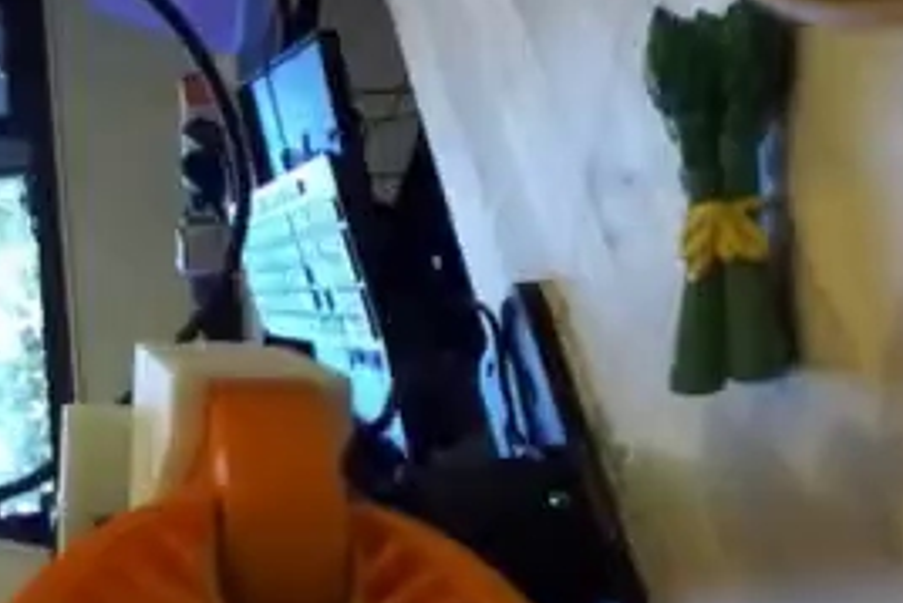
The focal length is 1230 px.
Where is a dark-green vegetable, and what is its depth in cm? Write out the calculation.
Pixel: (729, 186)
Edge pixels: (716, 10), (746, 379)
Apparent size = sqrt((746 - 716)**2 + (379 - 10)**2) = 370 px
Real size ~ 9.5 cm
Distance = focal length * real size / apparent size = 1230 * 9.5 / 370 = 31.6 cm
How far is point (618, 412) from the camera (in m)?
0.430
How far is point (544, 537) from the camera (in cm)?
44.3
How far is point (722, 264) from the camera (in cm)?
31.5
